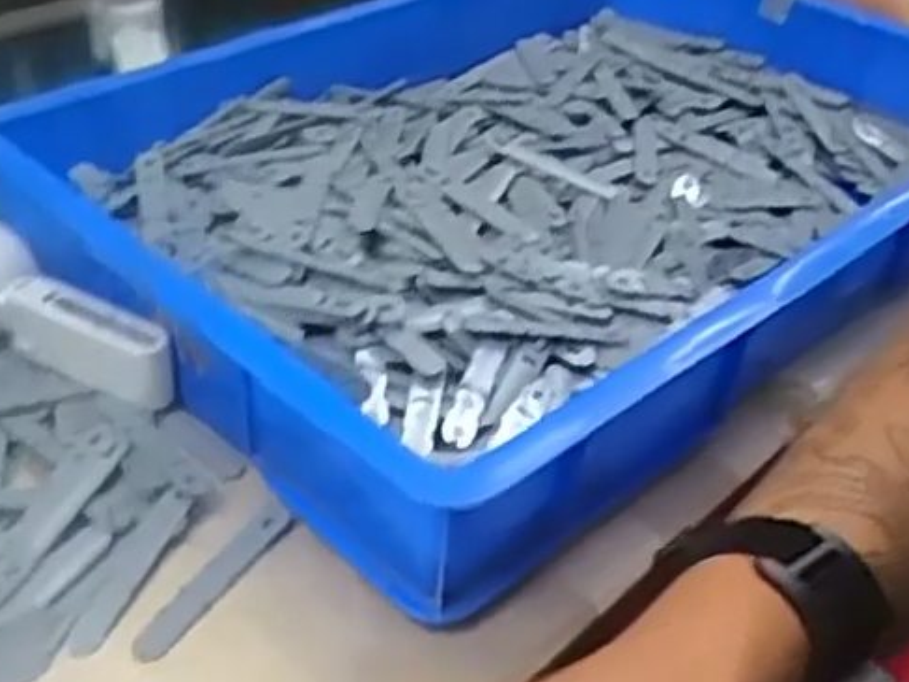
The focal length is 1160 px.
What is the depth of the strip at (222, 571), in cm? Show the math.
Opposite edges: (286, 508), (136, 658)
True span ≈ 9.2 cm
Span in pixels = √((286 − 136)² + (658 − 508)²) = 212 px
Distance from the camera = focal length × true span ÷ span in pixels = 1160 × 9.2 ÷ 212 = 50.3 cm
